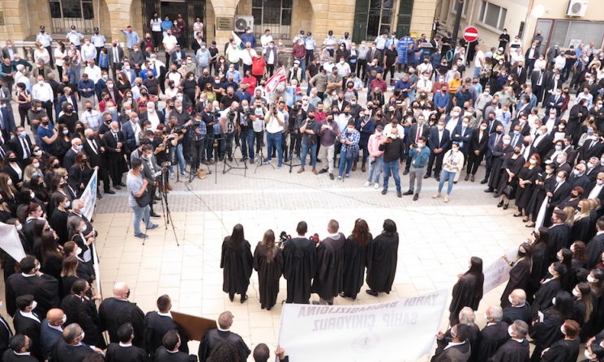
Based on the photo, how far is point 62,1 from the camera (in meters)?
23.2

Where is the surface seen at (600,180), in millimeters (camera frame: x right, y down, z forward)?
(6059, -16, 11000)

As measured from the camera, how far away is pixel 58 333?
638cm

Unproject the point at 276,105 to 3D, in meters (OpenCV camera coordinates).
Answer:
(-0.63, -1.90, 13.68)

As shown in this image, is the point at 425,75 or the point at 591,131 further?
the point at 425,75

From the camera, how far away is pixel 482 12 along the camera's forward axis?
2825 centimetres

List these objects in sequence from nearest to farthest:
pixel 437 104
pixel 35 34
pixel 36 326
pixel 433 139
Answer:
pixel 36 326 < pixel 433 139 < pixel 437 104 < pixel 35 34

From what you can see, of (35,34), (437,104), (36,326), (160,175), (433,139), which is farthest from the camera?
(35,34)

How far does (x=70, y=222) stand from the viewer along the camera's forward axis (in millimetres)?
8440

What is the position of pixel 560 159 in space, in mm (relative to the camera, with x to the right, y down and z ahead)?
(5695, -482, 11931)

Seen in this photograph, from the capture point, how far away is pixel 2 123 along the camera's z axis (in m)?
12.9

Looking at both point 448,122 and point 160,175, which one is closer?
point 160,175

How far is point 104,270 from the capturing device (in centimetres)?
976

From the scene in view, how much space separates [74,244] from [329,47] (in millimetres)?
16101

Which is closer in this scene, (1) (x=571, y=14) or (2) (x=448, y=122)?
(2) (x=448, y=122)

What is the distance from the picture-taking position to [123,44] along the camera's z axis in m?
22.9

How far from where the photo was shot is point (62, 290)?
7767 mm

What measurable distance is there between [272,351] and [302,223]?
195 centimetres

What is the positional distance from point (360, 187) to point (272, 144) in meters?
2.58

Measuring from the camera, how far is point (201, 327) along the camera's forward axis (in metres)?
6.49

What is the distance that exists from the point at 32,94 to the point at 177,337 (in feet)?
37.5

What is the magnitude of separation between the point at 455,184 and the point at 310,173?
3.79 metres

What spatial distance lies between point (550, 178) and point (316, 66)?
32.4ft
